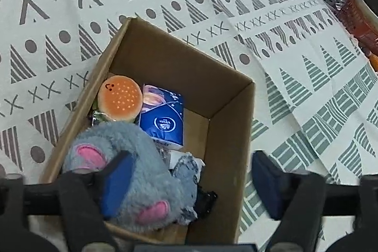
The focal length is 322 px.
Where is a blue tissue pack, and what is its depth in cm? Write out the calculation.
Pixel: (162, 121)
Opposite edges: (140, 112), (183, 118)
Apparent size = sqrt((183 - 140)^2 + (118 - 112)^2) = 43 px
Physical size ≈ 4.9 cm
Distance = focal length * physical size / apparent size = 322 * 4.9 / 43 = 36.7 cm
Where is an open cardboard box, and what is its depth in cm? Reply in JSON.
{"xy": [226, 103], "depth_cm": 37.9}
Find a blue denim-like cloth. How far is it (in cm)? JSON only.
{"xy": [188, 167], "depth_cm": 27.2}
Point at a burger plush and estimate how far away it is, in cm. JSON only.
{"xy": [120, 100], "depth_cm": 32.4}
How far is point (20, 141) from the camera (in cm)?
28.8
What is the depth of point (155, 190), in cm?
21.0
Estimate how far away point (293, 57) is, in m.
0.574
